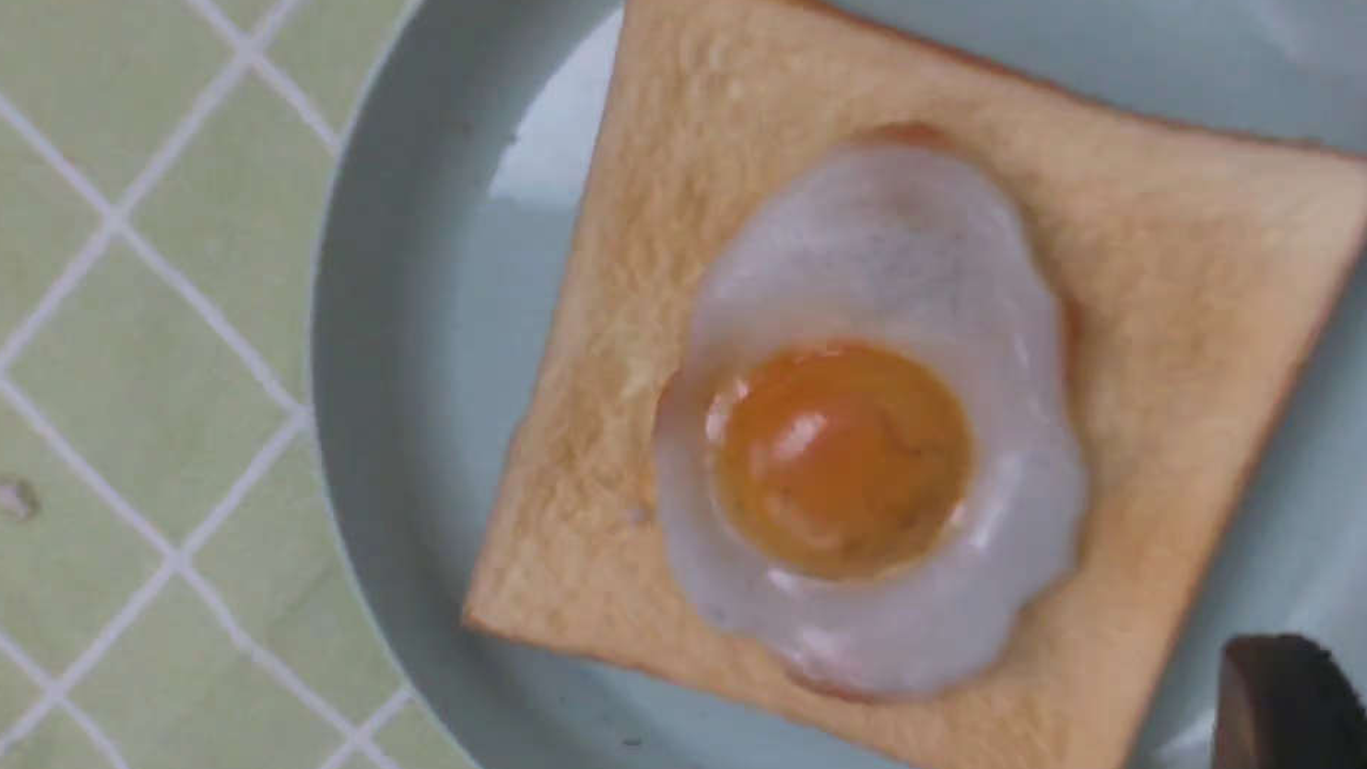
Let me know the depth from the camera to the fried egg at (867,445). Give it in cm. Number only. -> 18.9
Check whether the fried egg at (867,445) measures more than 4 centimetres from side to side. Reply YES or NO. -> YES
